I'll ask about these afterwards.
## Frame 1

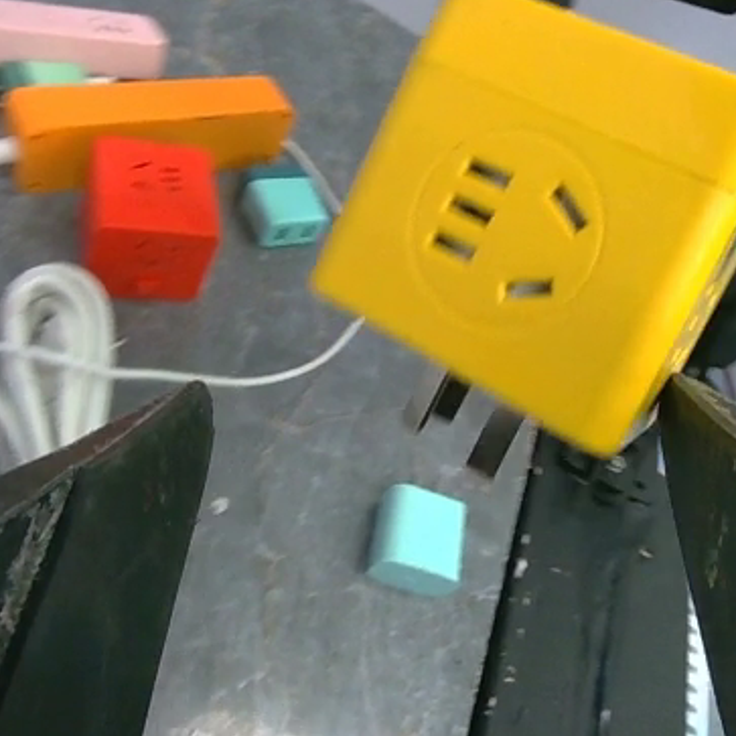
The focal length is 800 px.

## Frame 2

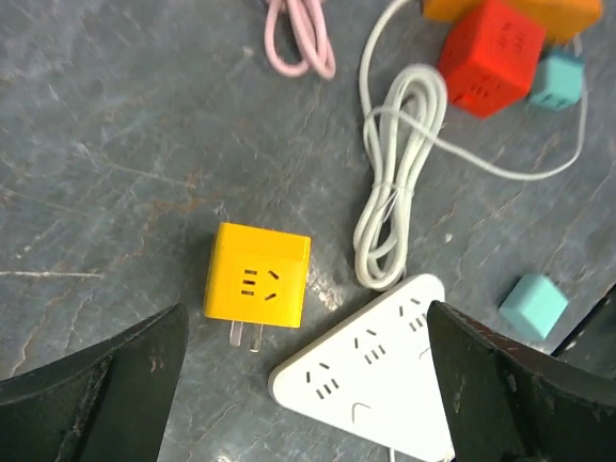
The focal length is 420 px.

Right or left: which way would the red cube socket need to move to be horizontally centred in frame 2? left
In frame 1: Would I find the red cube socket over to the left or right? left
